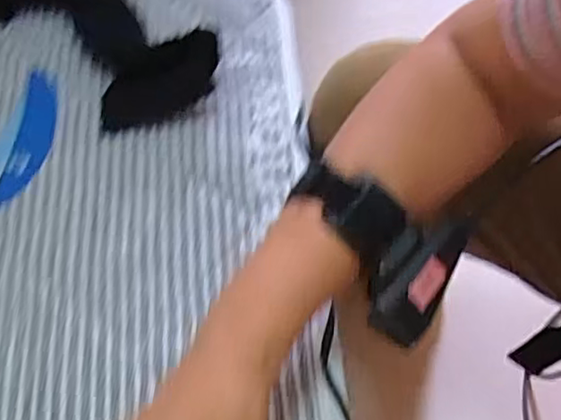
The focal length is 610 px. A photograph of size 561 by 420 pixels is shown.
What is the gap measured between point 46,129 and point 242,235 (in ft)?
0.533

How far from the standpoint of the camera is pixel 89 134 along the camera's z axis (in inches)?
16.95

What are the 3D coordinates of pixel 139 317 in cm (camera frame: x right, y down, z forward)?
(-8.3, 6.2, 37.6)

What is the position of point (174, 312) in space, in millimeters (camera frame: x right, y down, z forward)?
(-63, 60, 380)

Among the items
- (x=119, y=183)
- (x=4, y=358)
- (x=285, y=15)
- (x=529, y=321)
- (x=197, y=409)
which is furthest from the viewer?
(x=529, y=321)

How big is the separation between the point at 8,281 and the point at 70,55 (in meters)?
0.173

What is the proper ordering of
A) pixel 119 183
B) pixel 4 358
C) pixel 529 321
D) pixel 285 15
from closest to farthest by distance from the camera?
1. pixel 4 358
2. pixel 119 183
3. pixel 285 15
4. pixel 529 321

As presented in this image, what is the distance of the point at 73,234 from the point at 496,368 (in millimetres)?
543

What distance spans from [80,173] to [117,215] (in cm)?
4.3

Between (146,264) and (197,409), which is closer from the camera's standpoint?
(197,409)

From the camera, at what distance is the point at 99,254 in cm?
39.5

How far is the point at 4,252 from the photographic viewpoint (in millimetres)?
401

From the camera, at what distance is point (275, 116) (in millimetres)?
428

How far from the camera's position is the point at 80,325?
376 millimetres

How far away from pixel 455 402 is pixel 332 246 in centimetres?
53.0

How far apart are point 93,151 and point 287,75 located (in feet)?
0.482

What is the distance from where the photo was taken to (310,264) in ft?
0.979

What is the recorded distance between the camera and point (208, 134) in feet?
1.383

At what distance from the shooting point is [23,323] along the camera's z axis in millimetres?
381

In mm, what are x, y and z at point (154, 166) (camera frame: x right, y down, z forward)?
(-86, -31, 420)

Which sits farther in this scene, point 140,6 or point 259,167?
point 140,6

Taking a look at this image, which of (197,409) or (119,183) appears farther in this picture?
(119,183)

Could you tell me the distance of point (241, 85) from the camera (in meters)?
0.437
